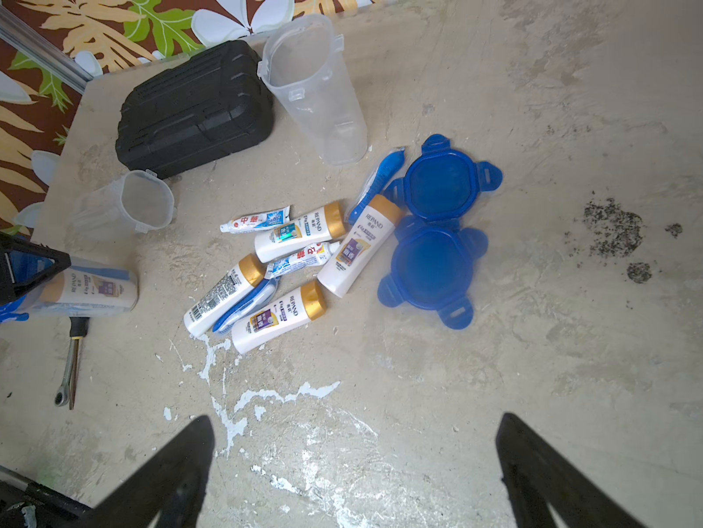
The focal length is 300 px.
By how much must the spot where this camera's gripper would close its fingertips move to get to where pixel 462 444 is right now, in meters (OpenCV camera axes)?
(0.105, 0.110, 0.188)

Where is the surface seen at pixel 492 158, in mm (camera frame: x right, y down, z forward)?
(162, -113, 339)

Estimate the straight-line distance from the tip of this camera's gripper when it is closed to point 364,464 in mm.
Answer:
254

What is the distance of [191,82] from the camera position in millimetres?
436

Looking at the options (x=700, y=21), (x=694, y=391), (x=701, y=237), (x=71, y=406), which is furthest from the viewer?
(x=71, y=406)

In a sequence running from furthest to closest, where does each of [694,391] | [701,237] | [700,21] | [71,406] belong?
[71,406] → [700,21] → [701,237] → [694,391]

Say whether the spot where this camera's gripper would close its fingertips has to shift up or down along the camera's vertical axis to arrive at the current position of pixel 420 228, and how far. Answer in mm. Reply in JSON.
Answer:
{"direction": "up", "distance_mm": 88}

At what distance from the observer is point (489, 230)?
0.322 metres

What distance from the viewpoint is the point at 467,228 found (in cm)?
32.4

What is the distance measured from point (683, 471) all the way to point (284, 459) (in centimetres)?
35.4

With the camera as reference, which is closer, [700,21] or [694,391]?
[694,391]

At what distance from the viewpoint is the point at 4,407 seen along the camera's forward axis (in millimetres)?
499

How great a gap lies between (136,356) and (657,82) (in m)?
0.711

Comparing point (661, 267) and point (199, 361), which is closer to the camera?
point (661, 267)

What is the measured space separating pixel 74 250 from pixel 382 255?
0.571 meters

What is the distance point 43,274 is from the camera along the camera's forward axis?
1.055 feet

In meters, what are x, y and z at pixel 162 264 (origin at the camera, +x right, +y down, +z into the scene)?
(-0.294, 0.001, 0.462)

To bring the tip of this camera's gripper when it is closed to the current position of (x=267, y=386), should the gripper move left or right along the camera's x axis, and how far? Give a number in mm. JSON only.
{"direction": "left", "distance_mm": 102}

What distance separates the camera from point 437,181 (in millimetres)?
346

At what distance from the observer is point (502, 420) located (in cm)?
9.5

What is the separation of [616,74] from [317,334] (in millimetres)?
427

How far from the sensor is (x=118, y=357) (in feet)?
1.462

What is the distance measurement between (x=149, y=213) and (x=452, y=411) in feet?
1.548

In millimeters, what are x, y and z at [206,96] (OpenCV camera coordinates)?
(-204, -221, 418)

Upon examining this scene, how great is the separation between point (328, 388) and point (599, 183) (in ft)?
1.139

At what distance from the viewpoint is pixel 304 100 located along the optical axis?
0.282m

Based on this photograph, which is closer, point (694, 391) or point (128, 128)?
point (694, 391)
